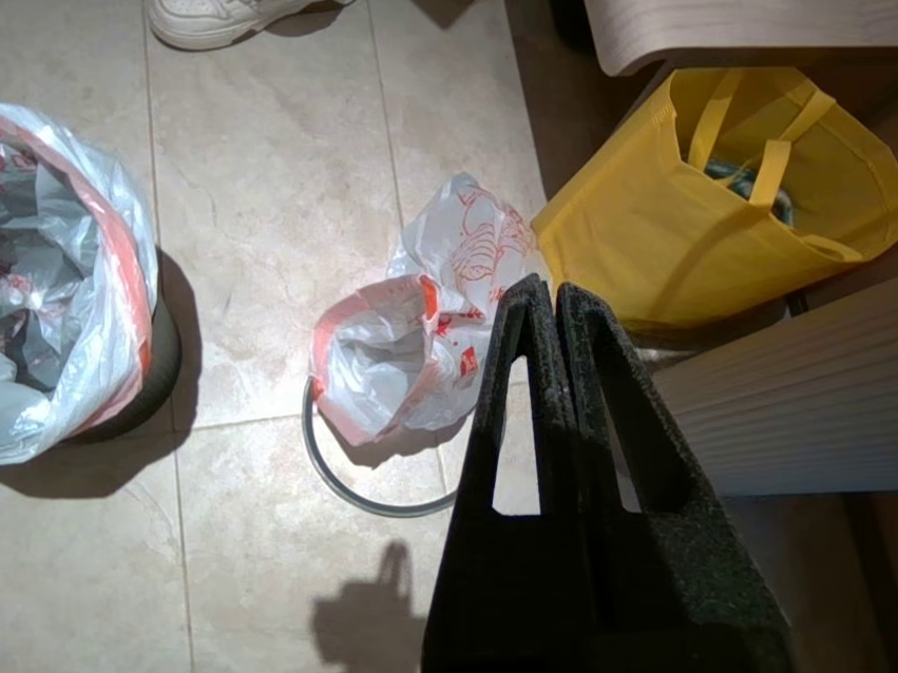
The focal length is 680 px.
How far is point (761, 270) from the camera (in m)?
0.681
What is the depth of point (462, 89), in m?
0.988
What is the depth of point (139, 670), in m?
0.727
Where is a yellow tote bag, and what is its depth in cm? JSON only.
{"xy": [657, 239], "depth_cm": 70.6}
